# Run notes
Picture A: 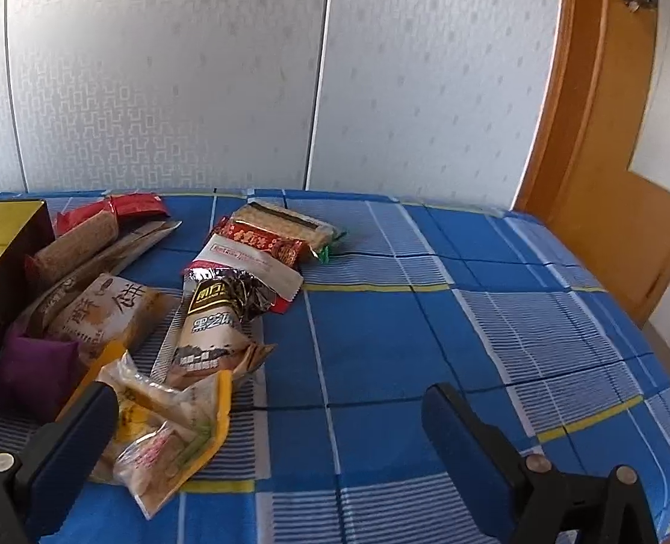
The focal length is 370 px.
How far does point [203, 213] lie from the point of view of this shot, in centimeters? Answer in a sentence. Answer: The z-distance from the camera to point [203, 213] is 33.7 cm.
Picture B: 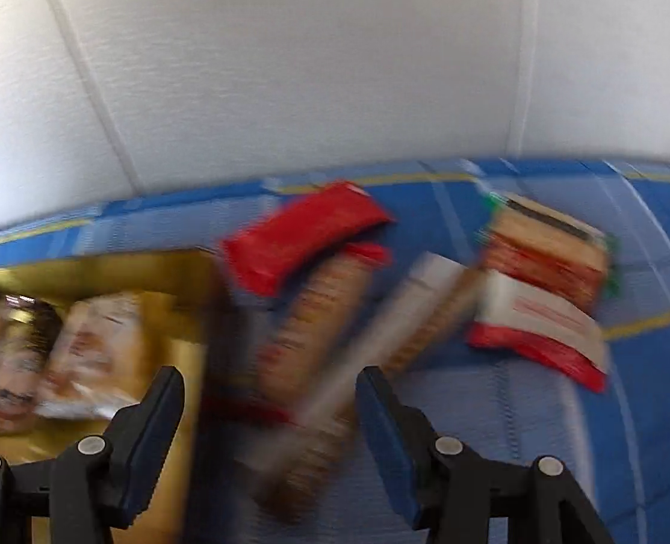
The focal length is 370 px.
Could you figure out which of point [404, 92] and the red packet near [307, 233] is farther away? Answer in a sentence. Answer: As for point [404, 92] and the red packet near [307, 233], the farther away is point [404, 92].
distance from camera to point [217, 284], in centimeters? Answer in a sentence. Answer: The distance between the camera and point [217, 284] comes out to 18.5 cm.
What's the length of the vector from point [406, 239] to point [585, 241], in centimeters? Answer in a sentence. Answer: The distance of point [406, 239] from point [585, 241] is about 12.1 cm.
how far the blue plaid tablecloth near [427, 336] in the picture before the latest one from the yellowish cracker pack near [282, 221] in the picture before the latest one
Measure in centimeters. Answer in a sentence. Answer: Measured point to point, the blue plaid tablecloth near [427, 336] in the picture before the latest one and the yellowish cracker pack near [282, 221] in the picture before the latest one are 15.4 cm apart.
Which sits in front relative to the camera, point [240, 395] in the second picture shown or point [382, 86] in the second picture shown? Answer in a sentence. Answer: Of point [240, 395] in the second picture shown and point [382, 86] in the second picture shown, the camera is closer to point [240, 395] in the second picture shown.
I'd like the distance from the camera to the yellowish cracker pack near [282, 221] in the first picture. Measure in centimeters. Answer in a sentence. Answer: The picture puts the yellowish cracker pack near [282, 221] in the first picture at a depth of 31.6 cm.
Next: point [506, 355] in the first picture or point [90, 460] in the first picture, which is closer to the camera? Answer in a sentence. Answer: In the depth comparison of point [506, 355] in the first picture and point [90, 460] in the first picture, the closer one is point [90, 460] in the first picture.
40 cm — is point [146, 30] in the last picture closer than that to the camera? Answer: Yes.
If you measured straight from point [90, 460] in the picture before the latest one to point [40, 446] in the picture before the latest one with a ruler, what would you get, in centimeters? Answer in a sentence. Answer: distance from point [90, 460] in the picture before the latest one to point [40, 446] in the picture before the latest one is roughly 1.7 cm
